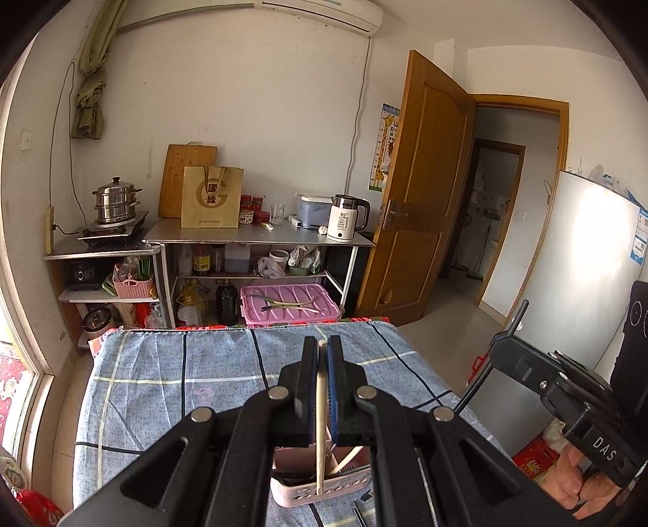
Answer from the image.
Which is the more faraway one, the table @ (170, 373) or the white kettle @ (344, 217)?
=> The white kettle.
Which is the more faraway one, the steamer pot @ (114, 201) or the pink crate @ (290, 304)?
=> The pink crate.
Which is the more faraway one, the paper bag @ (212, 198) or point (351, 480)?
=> The paper bag @ (212, 198).
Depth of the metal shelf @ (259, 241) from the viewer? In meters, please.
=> I'd estimate 1.130 m.
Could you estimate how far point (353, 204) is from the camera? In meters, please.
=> Roughly 1.236 m.
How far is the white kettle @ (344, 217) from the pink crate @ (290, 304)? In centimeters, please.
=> About 56.4 cm apart.
